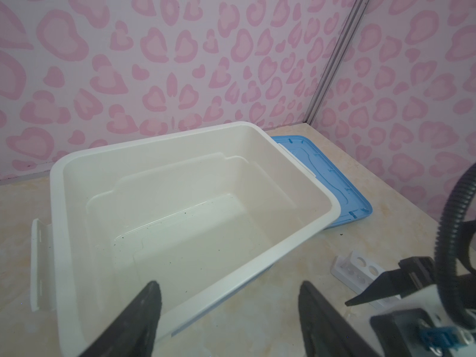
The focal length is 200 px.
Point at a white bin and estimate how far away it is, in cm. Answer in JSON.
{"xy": [166, 173], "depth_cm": 35.2}
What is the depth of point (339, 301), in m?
0.362
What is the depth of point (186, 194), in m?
0.411
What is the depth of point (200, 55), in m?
0.491
